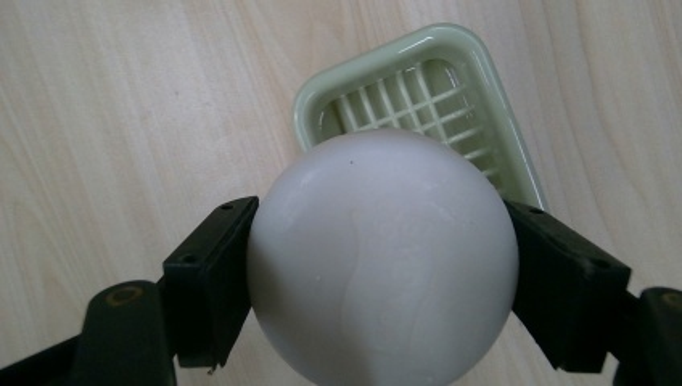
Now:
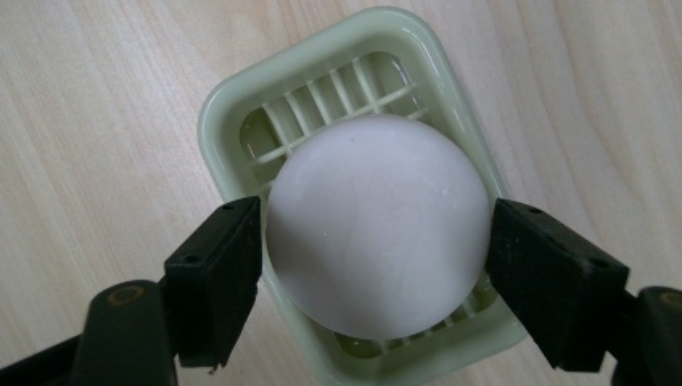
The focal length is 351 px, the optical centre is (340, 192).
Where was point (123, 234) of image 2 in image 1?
[204, 196]
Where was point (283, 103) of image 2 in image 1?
[356, 96]
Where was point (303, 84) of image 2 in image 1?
[373, 82]
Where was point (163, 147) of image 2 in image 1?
[245, 126]
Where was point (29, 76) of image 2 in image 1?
[143, 61]
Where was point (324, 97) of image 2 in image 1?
[388, 92]
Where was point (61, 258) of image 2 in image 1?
[151, 213]
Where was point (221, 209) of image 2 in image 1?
on the gripper
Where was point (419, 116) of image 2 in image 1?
[465, 113]
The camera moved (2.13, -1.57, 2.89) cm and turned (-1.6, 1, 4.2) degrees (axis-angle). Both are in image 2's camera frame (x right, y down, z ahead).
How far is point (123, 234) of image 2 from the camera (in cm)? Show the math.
Same point in image 1: (204, 196)
Lens distortion: small
With the camera's turn undone = (204, 196) rotated by (1.6, -1, -4.2) degrees = (197, 196)
Parallax in x = 197 - 123 = 74 px
Pixels from centre = 197 - 340 = -143 px
Depth = (focal length * move right - pixels from centre * move ahead) / parallax = (351 * 2.13 - (-143) * 2.89) / 74 = (747.63 - (-413.27)) / 74 = 1160.9 / 74 = 15.7 cm
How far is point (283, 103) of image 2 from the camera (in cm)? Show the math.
Same point in image 1: (356, 96)
Lens distortion: small
With the camera's turn undone = (356, 96) rotated by (1.6, -1, -4.2) degrees = (342, 85)
Parallax in x = 342 - 283 = 59 px
Pixels from centre = 342 - 340 = 2 px
Depth = (focal length * move right - pixels from centre * move ahead) / parallax = (351 * 2.13 - 2 * 2.89) / 59 = (747.63 - 5.78) / 59 = 741.85 / 59 = 12.6 cm
